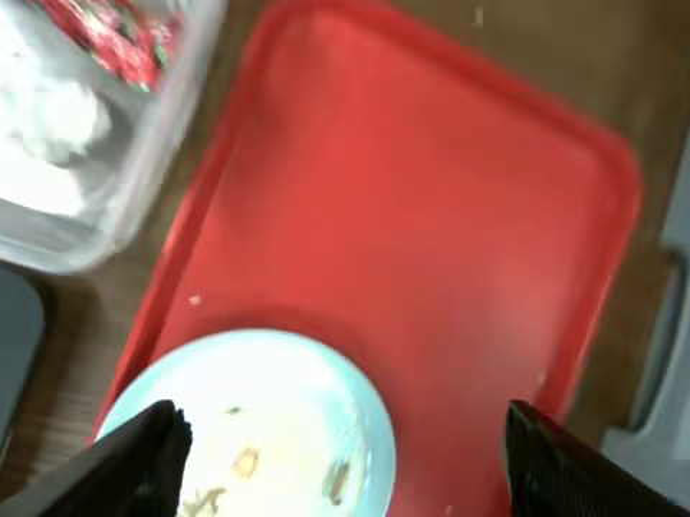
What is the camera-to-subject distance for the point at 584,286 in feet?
1.162

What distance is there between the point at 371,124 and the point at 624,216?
20.6 centimetres

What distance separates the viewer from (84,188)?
0.871ft

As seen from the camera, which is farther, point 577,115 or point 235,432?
point 577,115

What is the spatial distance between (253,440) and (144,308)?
107 millimetres

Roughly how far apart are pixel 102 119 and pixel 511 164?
0.262m

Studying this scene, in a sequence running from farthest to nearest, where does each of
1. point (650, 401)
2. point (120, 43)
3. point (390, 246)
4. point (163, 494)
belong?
point (650, 401) > point (390, 246) > point (120, 43) > point (163, 494)

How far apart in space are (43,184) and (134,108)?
0.217 feet

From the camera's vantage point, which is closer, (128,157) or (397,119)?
(128,157)

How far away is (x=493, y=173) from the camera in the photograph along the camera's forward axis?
0.330 metres

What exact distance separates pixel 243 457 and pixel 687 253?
13.84 inches

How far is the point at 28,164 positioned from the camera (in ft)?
0.848

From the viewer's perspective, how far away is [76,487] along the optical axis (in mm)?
61

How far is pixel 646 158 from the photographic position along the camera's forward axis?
14.32 inches

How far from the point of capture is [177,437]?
0.093 metres

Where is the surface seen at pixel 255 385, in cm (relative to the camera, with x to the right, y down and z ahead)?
(-5.6, 7.9, 29.1)

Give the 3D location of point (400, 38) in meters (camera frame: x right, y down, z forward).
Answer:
(0.036, -0.144, 0.303)

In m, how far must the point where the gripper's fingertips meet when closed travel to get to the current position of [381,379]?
0.230

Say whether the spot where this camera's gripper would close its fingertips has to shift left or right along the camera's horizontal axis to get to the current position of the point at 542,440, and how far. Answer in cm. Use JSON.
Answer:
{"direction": "right", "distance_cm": 3.4}

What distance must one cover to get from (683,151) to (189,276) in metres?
0.390

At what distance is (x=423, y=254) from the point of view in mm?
321

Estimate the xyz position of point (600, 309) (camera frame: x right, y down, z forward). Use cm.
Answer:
(19.3, 3.9, 34.9)

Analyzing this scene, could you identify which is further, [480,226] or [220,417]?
[480,226]

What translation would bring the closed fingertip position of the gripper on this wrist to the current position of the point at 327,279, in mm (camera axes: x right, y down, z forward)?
(-11, -20, 210)

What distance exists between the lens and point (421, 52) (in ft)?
1.009

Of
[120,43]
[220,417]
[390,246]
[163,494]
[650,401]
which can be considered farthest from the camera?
[650,401]

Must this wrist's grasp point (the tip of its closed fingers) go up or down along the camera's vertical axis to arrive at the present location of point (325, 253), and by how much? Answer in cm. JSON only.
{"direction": "up", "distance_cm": 3.7}
